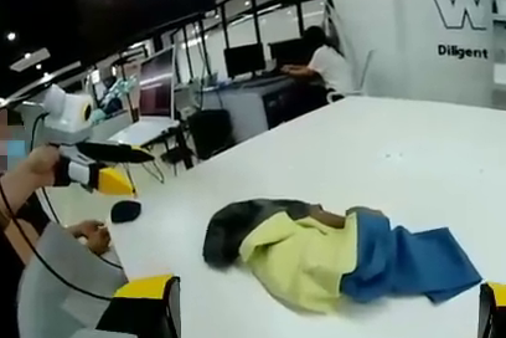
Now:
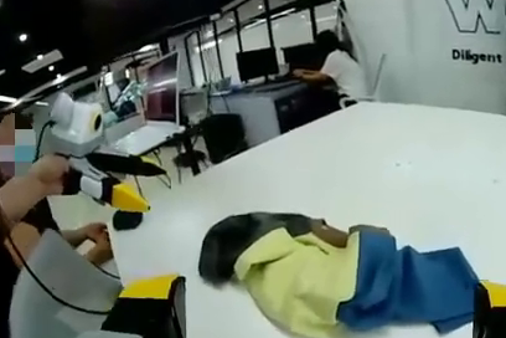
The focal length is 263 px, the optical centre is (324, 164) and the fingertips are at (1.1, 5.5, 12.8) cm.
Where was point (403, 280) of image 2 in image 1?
[398, 256]
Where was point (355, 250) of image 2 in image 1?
[353, 229]
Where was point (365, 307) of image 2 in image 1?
[365, 278]
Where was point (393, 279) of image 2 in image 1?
[389, 255]
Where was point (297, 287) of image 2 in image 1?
[304, 263]
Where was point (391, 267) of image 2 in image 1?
[386, 245]
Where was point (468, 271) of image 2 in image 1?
[456, 248]
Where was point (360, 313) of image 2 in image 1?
[361, 284]
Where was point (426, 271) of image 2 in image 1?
[418, 249]
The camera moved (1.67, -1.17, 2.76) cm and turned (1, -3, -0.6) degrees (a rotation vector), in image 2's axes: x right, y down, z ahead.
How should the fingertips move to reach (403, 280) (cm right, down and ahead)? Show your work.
Match in image 1: (398, 256)
Lens distortion: too large to triangulate
Estimated depth ≈ 27.2 cm
Right of the camera ≈ 9.1 cm
Down from the camera ≈ 13.3 cm
Offset = (right, down, depth) − fingertips = (9.1, 13.3, 27.2) − (1.1, 5.5, 12.8) = (8.0, 7.8, 14.4) cm
Between the fingers? no
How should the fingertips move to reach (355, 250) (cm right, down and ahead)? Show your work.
Match in image 1: (353, 229)
Lens distortion: too large to triangulate
Estimated depth ≈ 28.1 cm
Right of the camera ≈ 3.4 cm
Down from the camera ≈ 9.6 cm
Offset = (right, down, depth) − fingertips = (3.4, 9.6, 28.1) − (1.1, 5.5, 12.8) = (2.3, 4.1, 15.3) cm
Between the fingers? no
